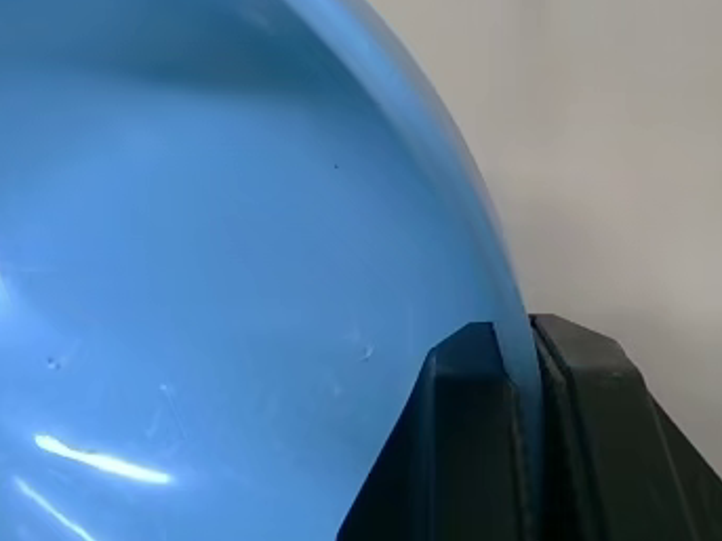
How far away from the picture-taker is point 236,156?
0.121 m

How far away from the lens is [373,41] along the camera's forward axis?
78 millimetres

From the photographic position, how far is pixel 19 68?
12.6cm

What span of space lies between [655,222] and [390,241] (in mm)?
86

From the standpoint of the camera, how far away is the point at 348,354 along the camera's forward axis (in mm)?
124

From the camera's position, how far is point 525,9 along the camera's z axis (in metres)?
0.200

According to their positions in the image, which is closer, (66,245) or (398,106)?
(398,106)

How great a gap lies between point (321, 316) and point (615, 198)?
0.089 metres

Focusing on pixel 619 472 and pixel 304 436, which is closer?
pixel 619 472

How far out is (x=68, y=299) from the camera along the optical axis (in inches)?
5.61

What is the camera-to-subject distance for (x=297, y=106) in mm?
112

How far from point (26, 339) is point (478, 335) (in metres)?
0.093

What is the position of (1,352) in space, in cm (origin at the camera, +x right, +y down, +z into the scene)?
(-6.1, 1.4, 14.6)

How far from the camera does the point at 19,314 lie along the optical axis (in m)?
0.145

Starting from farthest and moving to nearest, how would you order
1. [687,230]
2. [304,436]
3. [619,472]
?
1. [687,230]
2. [304,436]
3. [619,472]

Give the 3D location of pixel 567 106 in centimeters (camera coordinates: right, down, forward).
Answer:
(4.9, -3.9, 19.2)

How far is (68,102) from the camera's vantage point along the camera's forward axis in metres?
0.127

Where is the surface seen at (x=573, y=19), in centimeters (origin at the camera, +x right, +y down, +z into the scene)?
(4.9, -5.8, 18.9)

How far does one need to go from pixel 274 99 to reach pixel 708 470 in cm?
7.3

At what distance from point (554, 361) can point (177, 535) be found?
3.48 inches

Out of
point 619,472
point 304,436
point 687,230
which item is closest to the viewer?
point 619,472

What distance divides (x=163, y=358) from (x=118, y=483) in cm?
2.4
